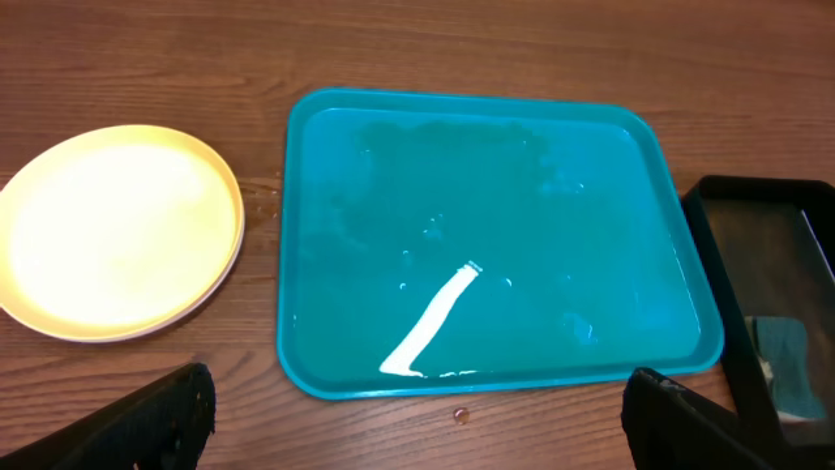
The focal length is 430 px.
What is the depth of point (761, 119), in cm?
55.8
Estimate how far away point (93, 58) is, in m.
0.421
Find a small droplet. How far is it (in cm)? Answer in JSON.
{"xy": [462, 413], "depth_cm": 34.7}
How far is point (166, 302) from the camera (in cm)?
33.2
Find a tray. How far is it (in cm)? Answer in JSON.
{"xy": [491, 269], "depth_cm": 40.0}
